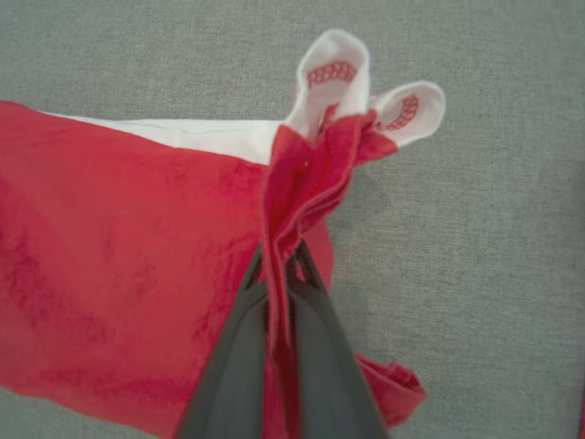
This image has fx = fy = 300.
**Question:** What distance is there between the spot at pixel column 489, row 279 and the spot at pixel column 561, row 88, in millimetres? Reply in plain English.
**Answer:** 120 millimetres

**Question:** Work out how far the spot at pixel column 382, row 243 is from the camera's viewpoint. Report lengths in millimetres. Reply in plain English.
**Answer:** 163 millimetres from the camera.

**Question:** Range to the spot at pixel column 281, row 52, in millimetres? Reply in plain English.
**Answer:** The depth is 182 millimetres.

